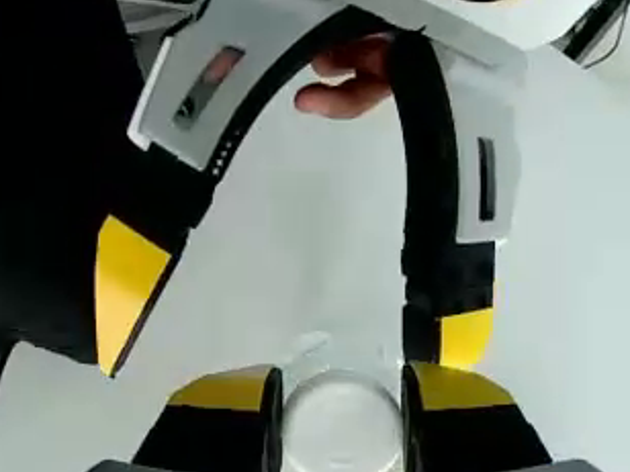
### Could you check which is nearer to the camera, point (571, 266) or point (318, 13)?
Point (318, 13).

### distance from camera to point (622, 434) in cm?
32.3 centimetres.

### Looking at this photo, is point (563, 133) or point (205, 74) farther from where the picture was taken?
Point (563, 133).

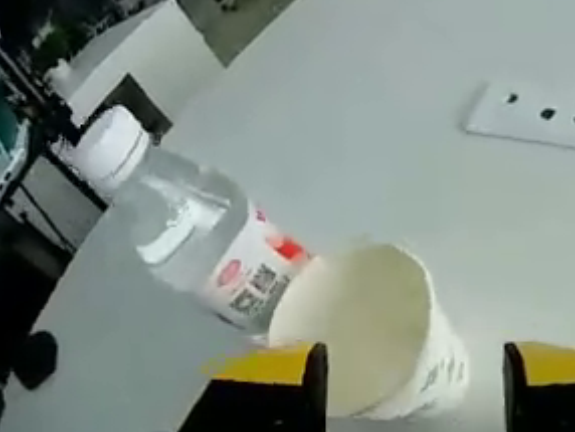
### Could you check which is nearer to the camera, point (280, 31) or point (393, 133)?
Point (393, 133).

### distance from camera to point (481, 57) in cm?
33.7 centimetres.

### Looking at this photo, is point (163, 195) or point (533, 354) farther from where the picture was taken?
Point (163, 195).

